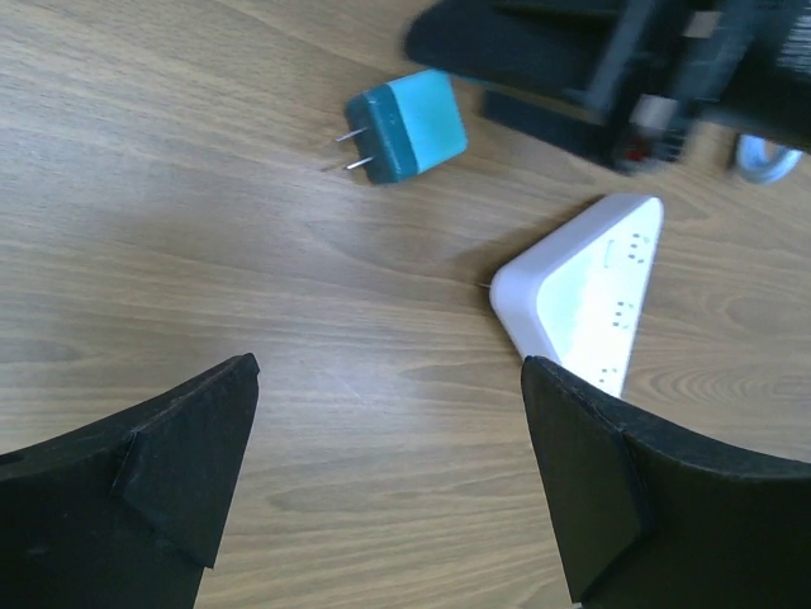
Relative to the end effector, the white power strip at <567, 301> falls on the right.
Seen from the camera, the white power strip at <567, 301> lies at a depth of 0.259 m.
